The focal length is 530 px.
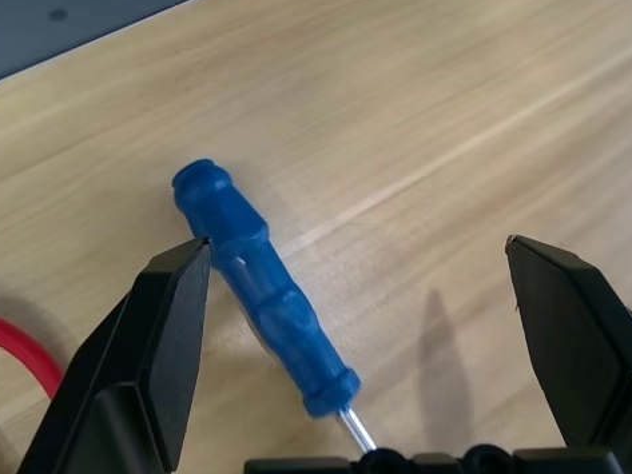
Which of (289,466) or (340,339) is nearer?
(289,466)

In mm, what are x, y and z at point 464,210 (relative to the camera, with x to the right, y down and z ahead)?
(53, -10, 187)

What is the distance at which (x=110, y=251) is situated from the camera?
7.02 inches

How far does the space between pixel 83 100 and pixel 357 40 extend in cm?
10.2

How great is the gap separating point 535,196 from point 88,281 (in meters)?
0.157

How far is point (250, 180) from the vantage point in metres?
0.188

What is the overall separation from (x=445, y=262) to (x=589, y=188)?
0.207 ft

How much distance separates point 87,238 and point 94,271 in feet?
0.038

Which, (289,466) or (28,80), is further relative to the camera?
(28,80)

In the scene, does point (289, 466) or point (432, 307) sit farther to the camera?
point (432, 307)

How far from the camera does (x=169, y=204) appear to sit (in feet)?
0.602

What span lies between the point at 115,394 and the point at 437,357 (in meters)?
0.119

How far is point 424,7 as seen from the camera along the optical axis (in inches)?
8.15

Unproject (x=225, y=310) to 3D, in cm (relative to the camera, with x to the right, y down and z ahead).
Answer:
(-3.0, 2.5, 17.7)

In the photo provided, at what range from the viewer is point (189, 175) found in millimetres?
175

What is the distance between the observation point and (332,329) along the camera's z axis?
17.6 cm

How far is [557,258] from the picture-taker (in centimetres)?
10.8

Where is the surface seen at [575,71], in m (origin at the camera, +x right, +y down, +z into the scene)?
(0.103, -0.066, 0.203)

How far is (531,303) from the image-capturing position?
0.115 meters

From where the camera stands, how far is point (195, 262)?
0.116m

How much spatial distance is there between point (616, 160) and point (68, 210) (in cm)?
19.8
